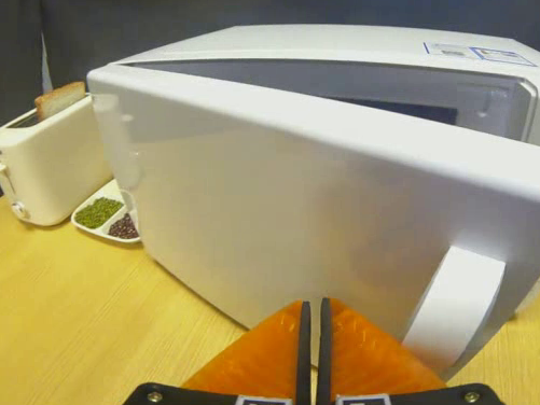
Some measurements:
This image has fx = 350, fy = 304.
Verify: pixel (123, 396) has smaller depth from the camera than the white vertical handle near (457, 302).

No.

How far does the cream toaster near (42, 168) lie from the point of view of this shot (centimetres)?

41.9 cm.

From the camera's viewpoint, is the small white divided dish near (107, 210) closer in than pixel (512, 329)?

No.

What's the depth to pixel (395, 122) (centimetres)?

11.2 cm.

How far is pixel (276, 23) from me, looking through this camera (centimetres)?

57.7 cm.

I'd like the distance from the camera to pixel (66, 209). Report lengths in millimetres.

477 mm.

